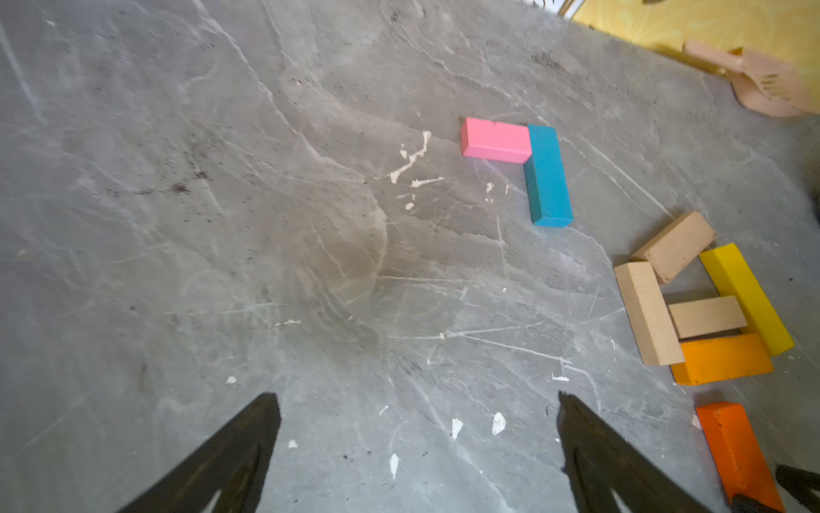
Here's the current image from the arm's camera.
Along the camera's viewing axis, the yellow block located at (745, 298) is 25.0 centimeters out.
The object referred to as the pink block located at (495, 140) is roughly 6.4 centimeters long.
From the image, the width of the pink block located at (495, 140) is estimated at 3.2 centimeters.
From where the picture was taken, the blue block located at (548, 175) is about 24.8 centimeters away.
